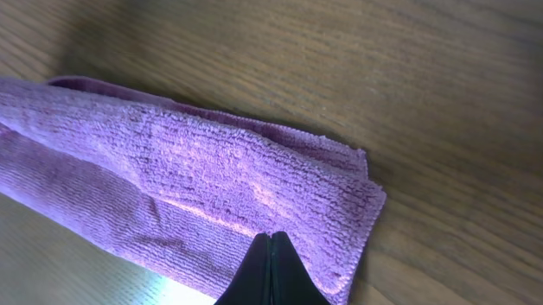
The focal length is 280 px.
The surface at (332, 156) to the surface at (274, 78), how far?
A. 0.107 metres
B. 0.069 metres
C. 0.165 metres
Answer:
B
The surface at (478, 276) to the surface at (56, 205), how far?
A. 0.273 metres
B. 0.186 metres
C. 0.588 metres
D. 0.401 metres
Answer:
A
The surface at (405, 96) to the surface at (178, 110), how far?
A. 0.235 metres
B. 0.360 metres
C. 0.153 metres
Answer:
C
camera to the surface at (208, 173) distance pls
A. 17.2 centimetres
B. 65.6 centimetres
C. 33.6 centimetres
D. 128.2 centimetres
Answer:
A
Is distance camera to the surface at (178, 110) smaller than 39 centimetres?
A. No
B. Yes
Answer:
B
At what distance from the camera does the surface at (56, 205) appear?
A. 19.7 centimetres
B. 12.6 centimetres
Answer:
A
